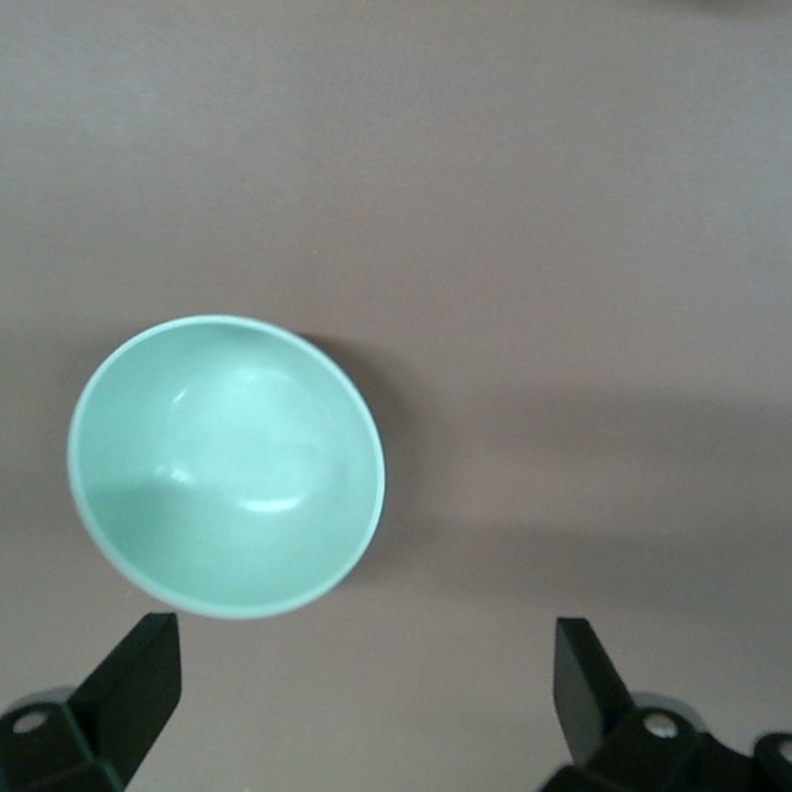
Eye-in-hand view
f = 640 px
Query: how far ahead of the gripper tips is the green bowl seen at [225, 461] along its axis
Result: 6.3 in
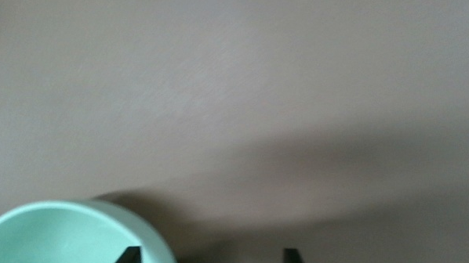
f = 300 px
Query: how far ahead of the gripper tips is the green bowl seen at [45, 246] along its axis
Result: 1.7 in
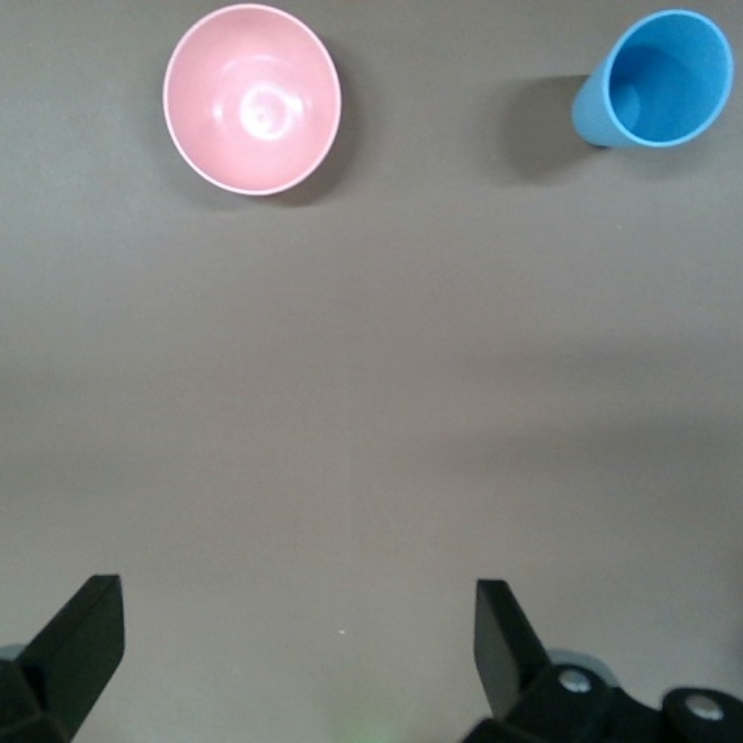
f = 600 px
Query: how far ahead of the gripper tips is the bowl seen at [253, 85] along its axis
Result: 14.1 in
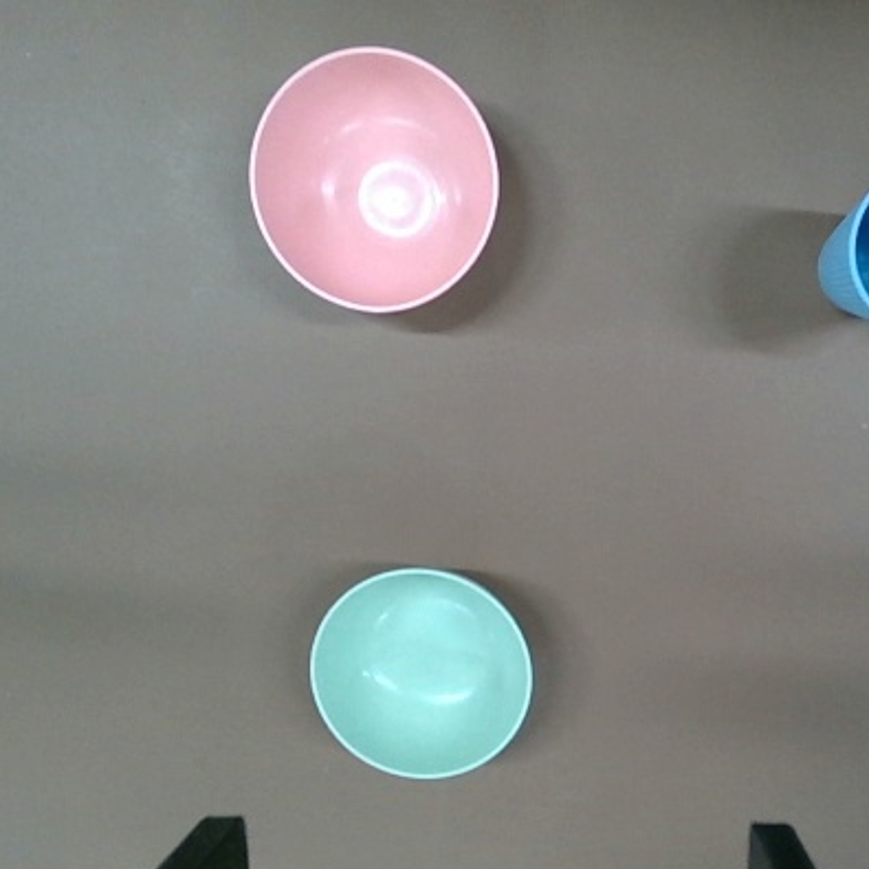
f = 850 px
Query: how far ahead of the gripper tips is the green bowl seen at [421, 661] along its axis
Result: 15.5 in
